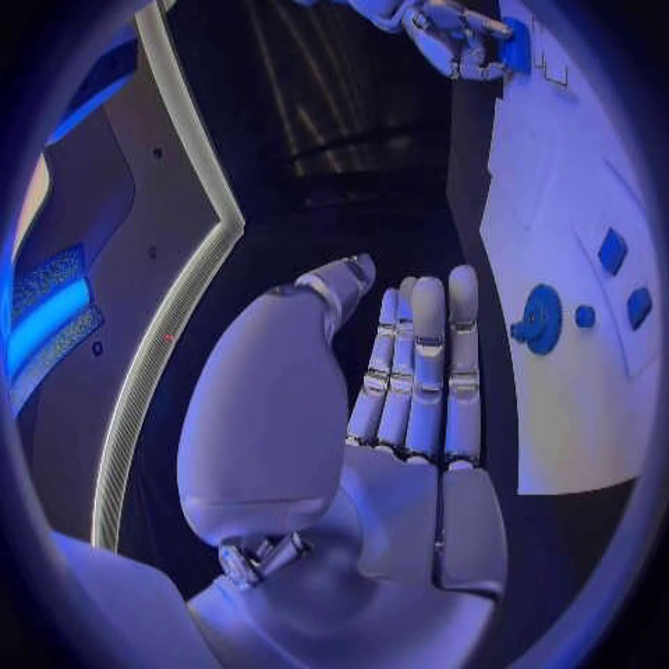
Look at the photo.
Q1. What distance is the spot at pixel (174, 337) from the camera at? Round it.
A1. approximately 107 cm

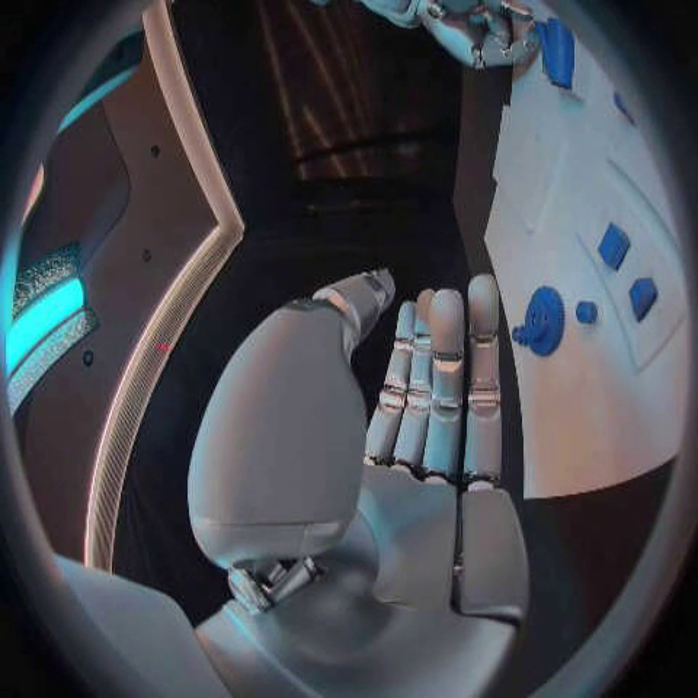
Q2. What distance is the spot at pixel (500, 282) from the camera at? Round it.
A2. approximately 28 cm

